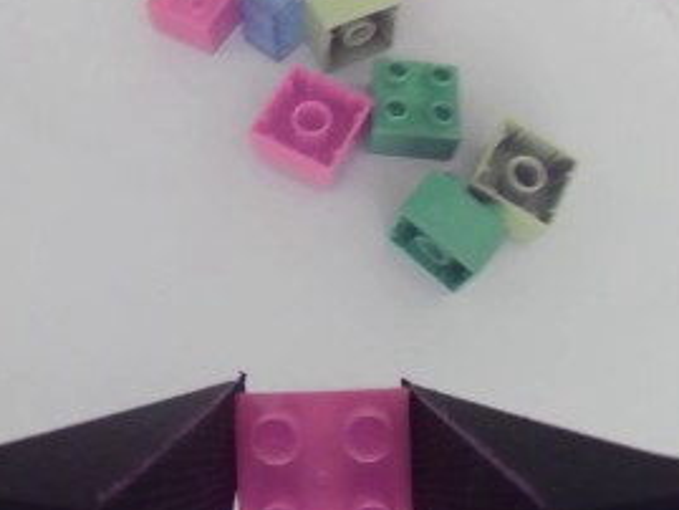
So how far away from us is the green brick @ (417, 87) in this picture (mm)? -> Relative to the camera, the green brick @ (417, 87) sits at a depth of 199 millimetres.
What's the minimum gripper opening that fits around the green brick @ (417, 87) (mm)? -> The green brick @ (417, 87) measures 29 millimetres across.
